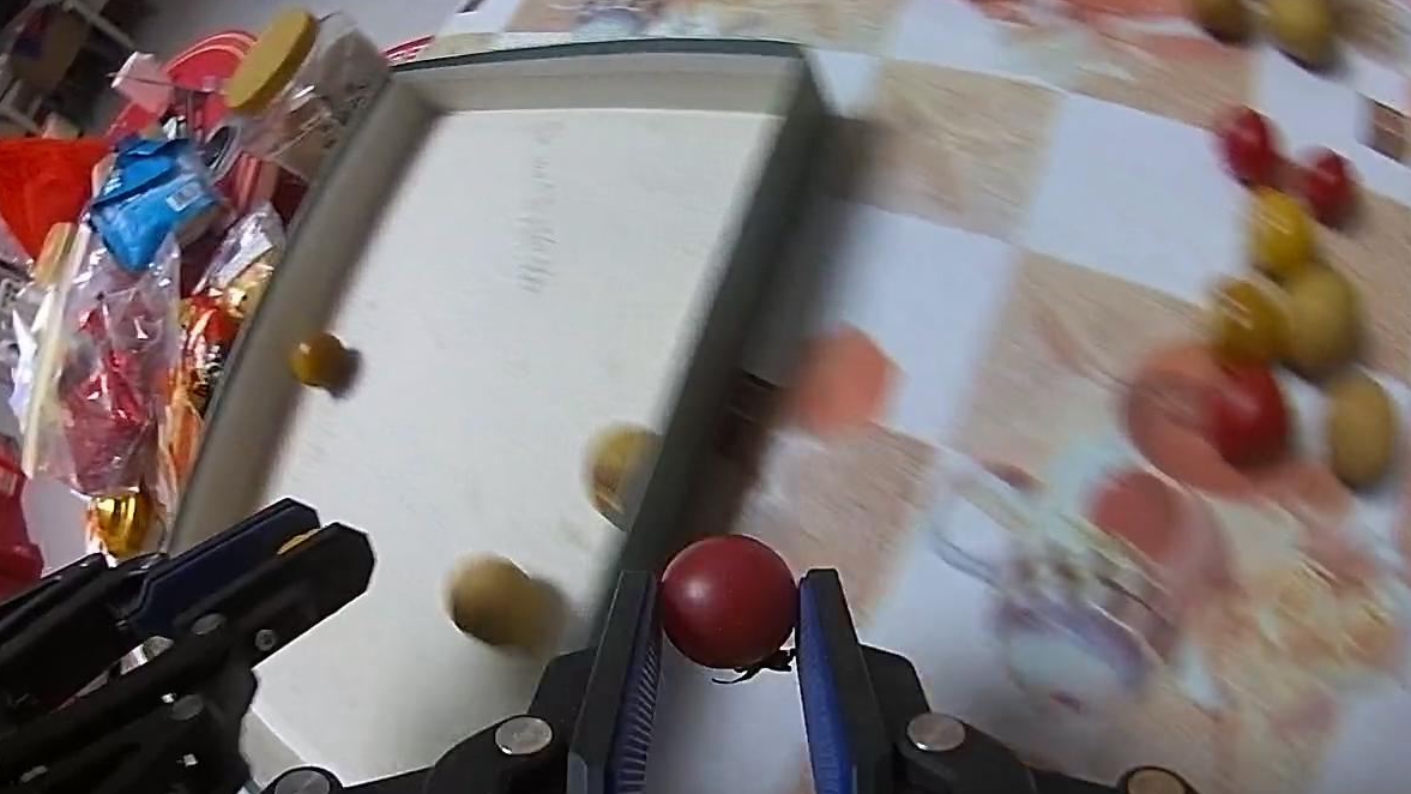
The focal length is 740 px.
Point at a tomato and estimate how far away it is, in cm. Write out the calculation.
Position in the image: (725, 589)
Edges: (728, 535), (728, 668)
Size in the image = 668 − 535 = 133 px
Actual size ≈ 2.2 cm
Distance = focal length × actual size / size in the image = 740 × 2.2 / 133 = 12.2 cm
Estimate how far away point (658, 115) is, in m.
0.262
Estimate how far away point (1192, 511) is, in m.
0.160
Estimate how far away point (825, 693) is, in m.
0.086
